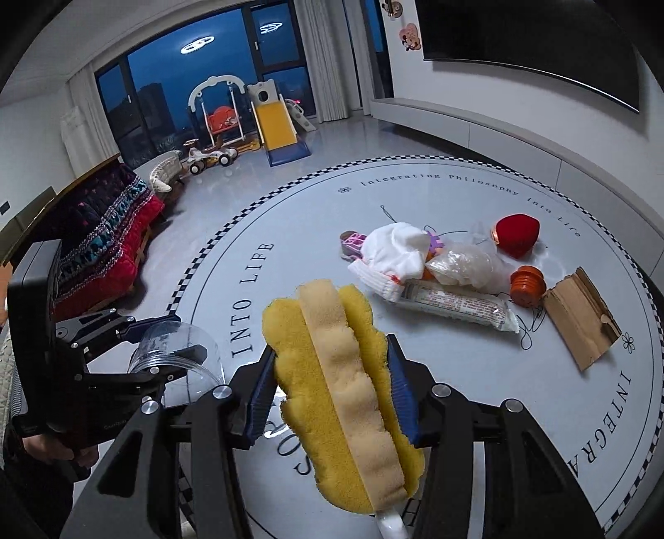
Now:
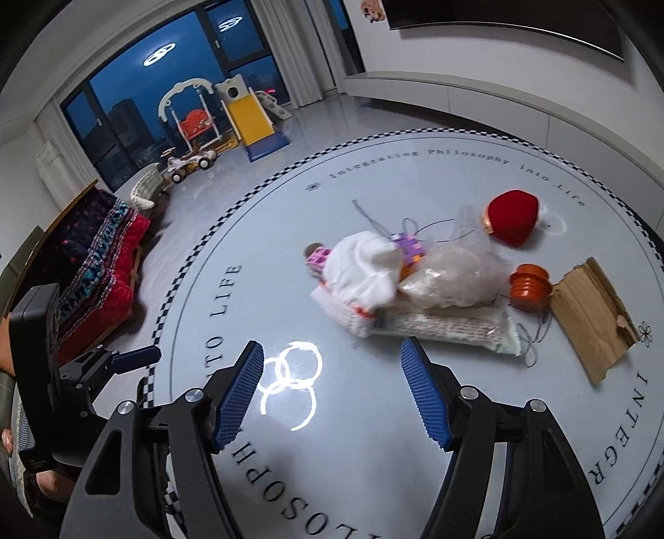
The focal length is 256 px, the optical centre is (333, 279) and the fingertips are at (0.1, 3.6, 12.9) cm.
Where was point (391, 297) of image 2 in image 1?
[419, 271]
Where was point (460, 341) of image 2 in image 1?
[470, 316]
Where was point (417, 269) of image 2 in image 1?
[441, 253]
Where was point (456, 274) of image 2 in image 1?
[472, 257]
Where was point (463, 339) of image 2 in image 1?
[473, 314]
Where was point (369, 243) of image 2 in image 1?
[404, 229]
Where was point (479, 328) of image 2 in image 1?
[487, 306]
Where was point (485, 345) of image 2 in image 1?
[491, 321]
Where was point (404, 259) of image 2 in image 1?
[429, 248]
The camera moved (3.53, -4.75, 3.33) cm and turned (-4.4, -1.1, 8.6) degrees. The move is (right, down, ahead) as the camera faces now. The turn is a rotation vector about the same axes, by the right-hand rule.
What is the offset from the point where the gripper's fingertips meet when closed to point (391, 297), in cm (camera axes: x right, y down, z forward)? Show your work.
Match in image 1: (419, 271)
Lens distortion: small
Corrected for the turn = (419, 271) rotated by (4.4, 1.1, -8.6) degrees = (421, 238)
Parallax in y = 238 - 297 = -59 px
Pixels from centre = 238 - 279 = -41 px
Depth = (focal length * move down - pixels from centre * move ahead) / parallax = (256 * (-4.75) - (-41) * 3.33) / (-59) = (-1216 - (-136.53)) / (-59) = -1079.47 / (-59) = 18.3 cm
Right of the camera = (x - centre x) * depth / focal length = (391 - 333) * 18.3 / 256 = 4.1 cm
Down from the camera = (y - centre y) * depth / focal length = (297 - 279) * 18.3 / 256 = 1.3 cm
Offset = (right, down, depth) - fingertips = (4.1, 1.3, 18.3) - (0.1, 3.6, 12.9) = (4.0, -2.3, 5.4) cm
Is that point where the fingertips would close? no
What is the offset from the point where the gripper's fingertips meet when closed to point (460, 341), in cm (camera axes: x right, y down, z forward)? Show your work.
Match in image 1: (470, 316)
Lens distortion: too large to triangulate
Depth by eye ~ 16.8 cm
Right of the camera ~ 9.4 cm
Down from the camera ~ 4.6 cm
Offset = (right, down, depth) - fingertips = (9.4, 4.6, 16.8) - (0.1, 3.6, 12.9) = (9.3, 1.0, 3.9) cm
Is that point where the fingertips would close? no
